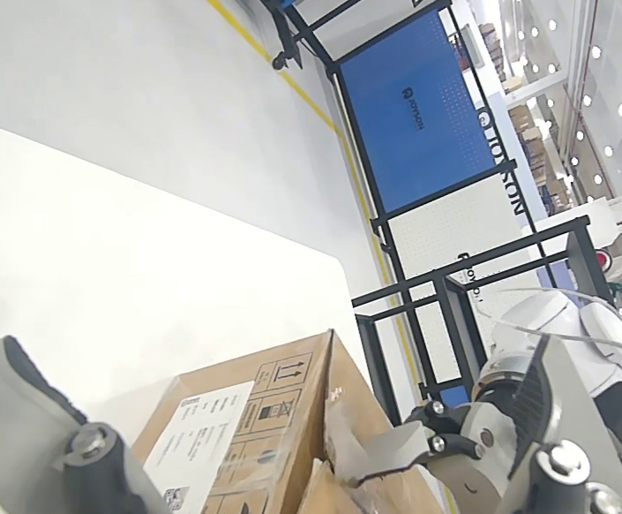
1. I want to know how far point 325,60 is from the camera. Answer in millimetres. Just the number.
3714
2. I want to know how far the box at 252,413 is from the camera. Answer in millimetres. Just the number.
278
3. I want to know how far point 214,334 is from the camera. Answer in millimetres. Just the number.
451
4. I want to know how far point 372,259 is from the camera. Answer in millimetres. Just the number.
3062
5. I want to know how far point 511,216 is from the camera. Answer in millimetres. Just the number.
2933
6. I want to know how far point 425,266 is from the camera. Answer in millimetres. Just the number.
3159
